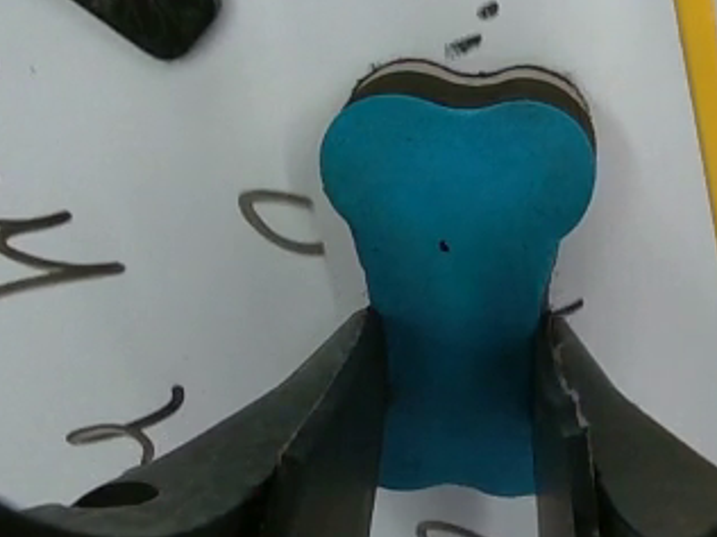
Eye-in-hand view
Farther one, the surface at (581, 19) or the surface at (100, 517)?
Answer: the surface at (581, 19)
Would you say the surface at (584, 236) sits under 30 cm away from the camera? Return a boolean.
Answer: true
Say which is more distant from the camera: the surface at (218, 259) or the surface at (373, 175).
Answer: the surface at (218, 259)
For the log: distance between the surface at (100, 517) and the surface at (325, 334), in centimetres?
Answer: approximately 9.6 cm
So how far away from us is the surface at (325, 334) in this picture, in centimetres?
Answer: approximately 16.4 cm
Distance from the surface at (373, 175) to the surface at (640, 107), in centimetres?
Answer: approximately 4.8 cm
Using depth, how far is the surface at (218, 259) from the surface at (581, 19), in centimetres?
Answer: approximately 7.4 cm
How far is the surface at (640, 107) from where the picture was taken, in centimetres?
Answer: approximately 13.8 cm
